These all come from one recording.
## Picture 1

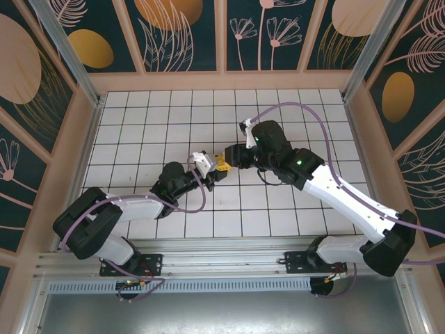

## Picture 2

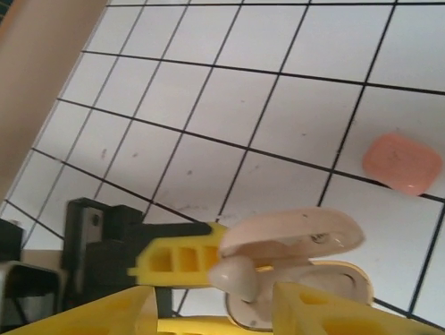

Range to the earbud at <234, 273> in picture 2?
I'd estimate 12 centimeters.
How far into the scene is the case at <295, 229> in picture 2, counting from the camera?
About 12 centimeters.
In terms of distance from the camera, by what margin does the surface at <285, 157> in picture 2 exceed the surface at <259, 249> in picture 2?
26 centimeters behind.
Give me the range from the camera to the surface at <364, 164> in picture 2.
34 centimeters from the camera.
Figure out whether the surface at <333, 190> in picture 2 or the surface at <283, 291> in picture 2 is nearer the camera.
The nearer one is the surface at <283, 291> in picture 2.
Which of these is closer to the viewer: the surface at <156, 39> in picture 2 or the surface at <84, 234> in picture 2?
Pretty sure it's the surface at <84, 234> in picture 2.
